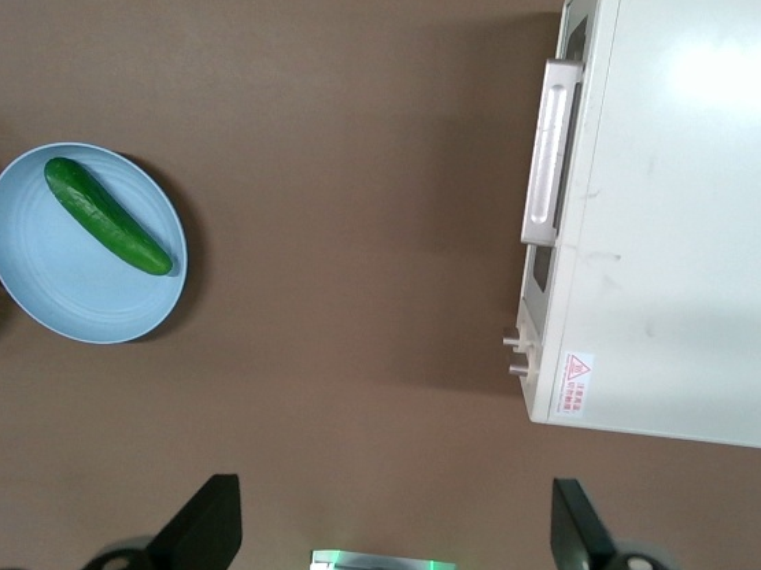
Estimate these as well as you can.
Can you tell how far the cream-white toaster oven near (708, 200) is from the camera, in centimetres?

It's about 37.6 cm away.

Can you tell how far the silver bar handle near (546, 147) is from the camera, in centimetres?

It's about 38.8 cm away.

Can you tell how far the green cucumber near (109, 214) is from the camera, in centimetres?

It's about 56.3 cm away.

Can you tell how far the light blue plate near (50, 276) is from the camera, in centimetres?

It's about 61.2 cm away.

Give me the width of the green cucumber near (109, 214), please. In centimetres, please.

I'd put it at 4.3 cm.

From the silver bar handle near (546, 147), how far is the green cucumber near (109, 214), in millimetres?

Roughly 468 mm in a straight line.

